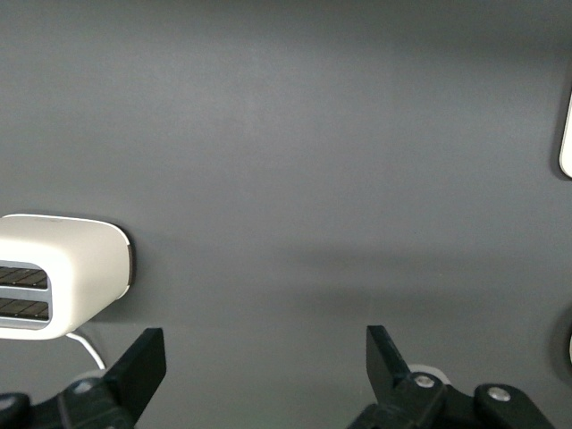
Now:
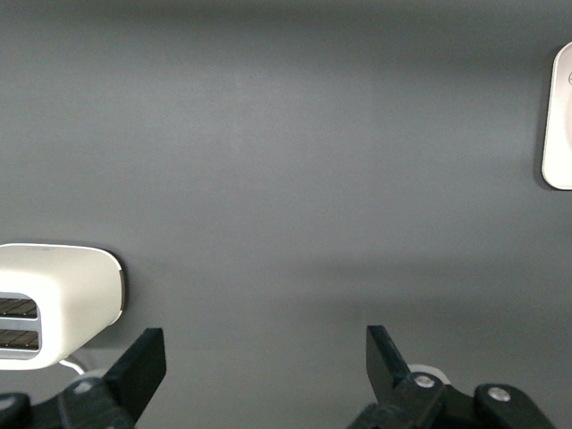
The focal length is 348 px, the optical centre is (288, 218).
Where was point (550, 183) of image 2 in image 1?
[567, 173]
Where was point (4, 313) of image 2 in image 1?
[13, 282]
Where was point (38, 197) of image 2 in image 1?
[45, 167]
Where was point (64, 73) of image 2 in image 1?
[74, 39]
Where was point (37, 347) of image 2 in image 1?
[46, 317]
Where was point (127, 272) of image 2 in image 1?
[135, 246]
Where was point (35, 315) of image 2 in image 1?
[45, 286]
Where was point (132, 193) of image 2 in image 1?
[142, 167]
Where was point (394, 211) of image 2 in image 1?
[407, 195]
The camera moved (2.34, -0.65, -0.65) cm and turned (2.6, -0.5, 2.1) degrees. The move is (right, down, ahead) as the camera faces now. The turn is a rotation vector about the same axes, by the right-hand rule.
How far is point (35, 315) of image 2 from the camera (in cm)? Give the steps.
In image 1: (45, 286)
Lens distortion: small
Corrected for the turn = (45, 286) rotated by (-2.6, 0.5, -2.1) degrees = (50, 311)
Disparity in x = 50 − 35 = 15 px
Pixels from centre = 50 − 288 = -238 px
Depth = (focal length × move right − pixels from centre × move ahead) ÷ disparity = (348 × 2.34 − (-238) × (-0.65)) ÷ 15 = (814.32 − 154.7) ÷ 15 = 659.62 ÷ 15 = 44.0 cm
